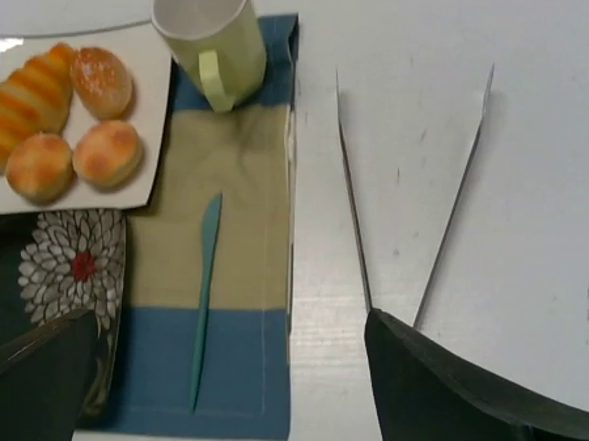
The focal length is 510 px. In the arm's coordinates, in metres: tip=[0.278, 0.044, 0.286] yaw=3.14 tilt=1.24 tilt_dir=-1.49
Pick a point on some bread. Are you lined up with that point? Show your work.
Bread: at (29, 105)
Where the gripper would land if lowered vertically: (331, 401)
Offset right in the image ~ -0.273 m
Offset up in the image ~ 0.281 m
Image right, in the arm's axes = (cos(yaw), sin(yaw)) = (cos(3.14), sin(3.14)) = (-1.000, 0.002)
Image up, in the arm's axes = (-sin(yaw), cos(yaw)) = (-0.002, -1.000)
Move = offset right * image right + offset up * image up = -0.273 * (-1.000, 0.002) + 0.281 * (-0.002, -1.000) = (0.272, -0.282) m
Target = tip + move = (0.278, 0.044) + (0.272, -0.282) = (0.550, -0.238) m
Distance to move = sqrt(0.272**2 + (-0.282)**2) = 0.392 m
Lined up (within 0.02 m)? 0.392 >= 0.02, so no
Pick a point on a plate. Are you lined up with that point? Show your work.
Plate: at (17, 270)
Where the gripper would land if lowered vertically: (331, 401)
Offset right in the image ~ -0.293 m
Offset up in the image ~ 0.127 m
Image right, in the arm's axes = (cos(yaw), sin(yaw)) = (cos(3.14), sin(3.14)) = (-1.000, 0.002)
Image up, in the arm's axes = (-sin(yaw), cos(yaw)) = (-0.002, -1.000)
Move = offset right * image right + offset up * image up = -0.293 * (-1.000, 0.002) + 0.127 * (-0.002, -1.000) = (0.293, -0.128) m
Target = tip + move = (0.278, 0.044) + (0.293, -0.128) = (0.571, -0.084) m
Distance to move = sqrt(0.293**2 + (-0.128)**2) = 0.320 m
Lined up (within 0.02 m)? 0.320 >= 0.02, so no
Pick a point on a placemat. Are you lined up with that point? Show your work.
Placemat: at (234, 151)
Where the gripper would land if lowered vertically: (331, 401)
Offset right in the image ~ -0.075 m
Offset up in the image ~ 0.225 m
Image right, in the arm's axes = (cos(yaw), sin(yaw)) = (cos(3.14), sin(3.14)) = (-1.000, 0.002)
Image up, in the arm's axes = (-sin(yaw), cos(yaw)) = (-0.002, -1.000)
Move = offset right * image right + offset up * image up = -0.075 * (-1.000, 0.002) + 0.225 * (-0.002, -1.000) = (0.075, -0.225) m
Target = tip + move = (0.278, 0.044) + (0.075, -0.225) = (0.353, -0.181) m
Distance to move = sqrt(0.075**2 + (-0.225)**2) = 0.237 m
Lined up (within 0.02 m)? 0.237 >= 0.02, so no
